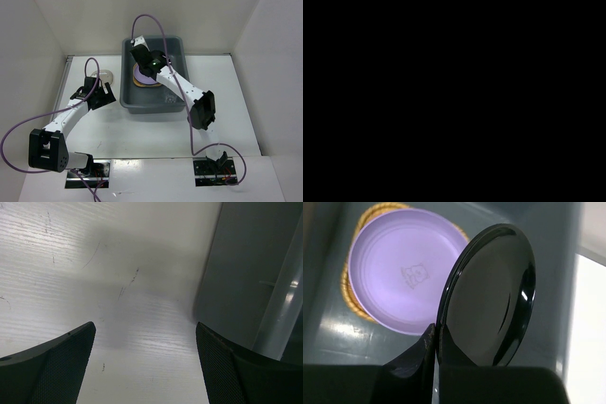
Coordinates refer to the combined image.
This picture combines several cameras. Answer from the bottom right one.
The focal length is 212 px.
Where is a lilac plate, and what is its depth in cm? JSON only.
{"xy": [404, 271], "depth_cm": 33.8}
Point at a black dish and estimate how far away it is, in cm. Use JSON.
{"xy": [490, 295], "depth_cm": 17.3}
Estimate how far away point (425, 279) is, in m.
0.35
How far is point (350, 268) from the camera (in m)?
0.29
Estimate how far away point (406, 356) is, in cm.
8.9
